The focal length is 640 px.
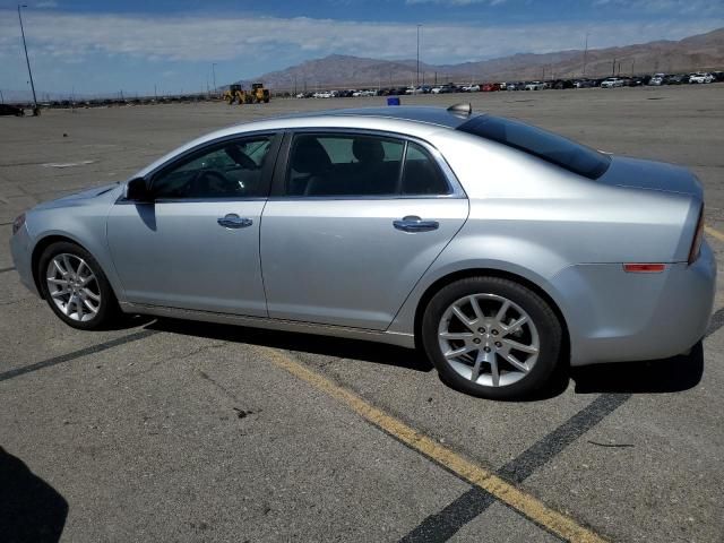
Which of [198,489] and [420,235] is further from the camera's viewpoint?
[420,235]

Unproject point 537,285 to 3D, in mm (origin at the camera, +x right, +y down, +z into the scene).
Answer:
(899, 72, 3248)

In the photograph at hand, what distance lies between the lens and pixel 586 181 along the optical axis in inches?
132

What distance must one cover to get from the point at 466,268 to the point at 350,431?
1054 millimetres

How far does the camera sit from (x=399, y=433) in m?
3.28

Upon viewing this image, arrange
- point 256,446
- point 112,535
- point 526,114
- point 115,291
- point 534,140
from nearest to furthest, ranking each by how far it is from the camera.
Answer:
point 112,535, point 256,446, point 534,140, point 115,291, point 526,114

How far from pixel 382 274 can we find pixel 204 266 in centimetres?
127

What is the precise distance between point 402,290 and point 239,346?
1468 mm

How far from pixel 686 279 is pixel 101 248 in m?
3.73

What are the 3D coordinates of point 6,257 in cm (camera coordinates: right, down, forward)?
(-403, -16, 719)

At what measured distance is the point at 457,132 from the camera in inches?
141

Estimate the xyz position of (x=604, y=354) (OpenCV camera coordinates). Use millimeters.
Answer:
(1253, 429, 3283)

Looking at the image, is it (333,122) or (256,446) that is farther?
(333,122)

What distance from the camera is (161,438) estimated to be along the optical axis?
3.33 m

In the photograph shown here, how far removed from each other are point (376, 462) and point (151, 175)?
8.40ft

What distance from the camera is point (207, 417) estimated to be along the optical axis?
352 cm

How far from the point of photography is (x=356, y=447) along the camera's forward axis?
3182 mm

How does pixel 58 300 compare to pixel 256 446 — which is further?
pixel 58 300

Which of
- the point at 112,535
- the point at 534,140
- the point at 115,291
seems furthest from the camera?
the point at 115,291

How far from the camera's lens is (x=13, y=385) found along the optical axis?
4.02m

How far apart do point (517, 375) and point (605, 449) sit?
0.60m

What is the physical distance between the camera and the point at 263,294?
13.2ft

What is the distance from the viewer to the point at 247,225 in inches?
155
